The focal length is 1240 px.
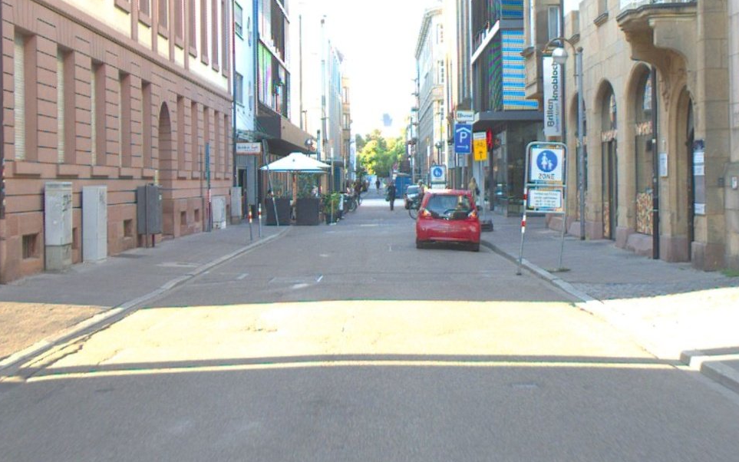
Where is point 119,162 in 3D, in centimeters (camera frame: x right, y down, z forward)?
(-572, -150, 2845)

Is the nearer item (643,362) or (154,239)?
(643,362)

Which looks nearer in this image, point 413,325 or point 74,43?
point 413,325

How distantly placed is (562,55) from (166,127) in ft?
38.9

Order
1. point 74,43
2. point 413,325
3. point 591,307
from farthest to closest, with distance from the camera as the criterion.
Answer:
point 74,43
point 591,307
point 413,325

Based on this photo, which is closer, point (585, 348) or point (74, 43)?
point (585, 348)

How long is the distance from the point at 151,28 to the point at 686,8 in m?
16.6

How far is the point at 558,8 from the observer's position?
35819mm

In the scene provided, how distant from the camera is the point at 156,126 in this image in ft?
109

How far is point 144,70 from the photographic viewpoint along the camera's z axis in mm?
31354

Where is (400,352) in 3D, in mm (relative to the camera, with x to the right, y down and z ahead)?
(300, 1099, 11842)

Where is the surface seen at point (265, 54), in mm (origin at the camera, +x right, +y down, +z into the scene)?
(-5211, -8420, 61777)

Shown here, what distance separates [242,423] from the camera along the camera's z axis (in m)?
8.45

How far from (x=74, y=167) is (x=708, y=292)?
12.8m

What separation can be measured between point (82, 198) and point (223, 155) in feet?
72.7

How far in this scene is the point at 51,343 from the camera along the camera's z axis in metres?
13.4

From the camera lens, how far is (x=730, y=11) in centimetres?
1979

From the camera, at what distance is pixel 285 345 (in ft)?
41.6

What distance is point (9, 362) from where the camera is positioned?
12.0 meters

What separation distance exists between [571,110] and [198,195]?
506 inches

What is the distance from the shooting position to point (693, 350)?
11632 millimetres

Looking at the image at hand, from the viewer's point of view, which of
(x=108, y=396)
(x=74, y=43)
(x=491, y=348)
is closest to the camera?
(x=108, y=396)

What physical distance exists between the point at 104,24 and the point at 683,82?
12.7 metres
